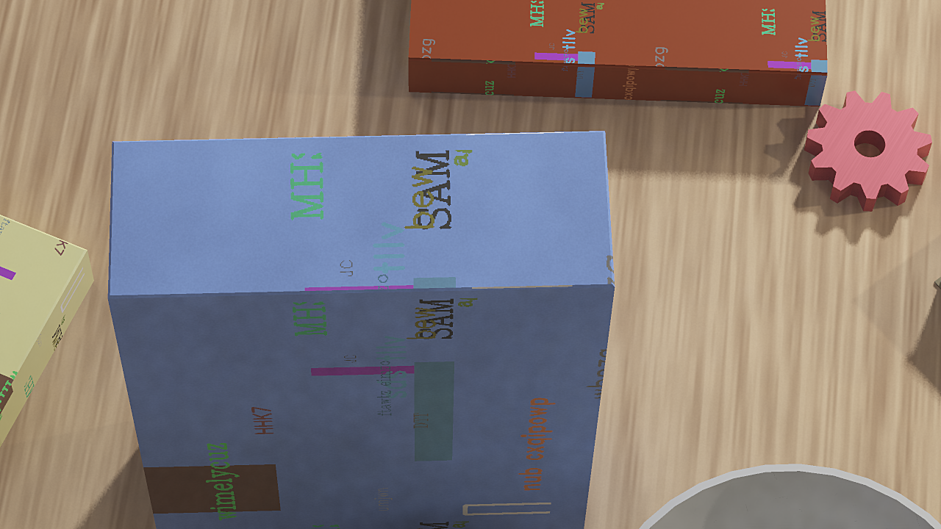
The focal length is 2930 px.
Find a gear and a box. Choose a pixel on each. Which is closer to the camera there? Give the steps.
Gear: pixel (859, 168), depth ≈ 122.1 cm
Box: pixel (364, 327), depth ≈ 98.0 cm
Compare the depths: 98.0 < 122.1
Answer: box
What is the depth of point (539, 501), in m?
1.117
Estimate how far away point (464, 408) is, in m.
1.040
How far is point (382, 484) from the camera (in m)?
1.098
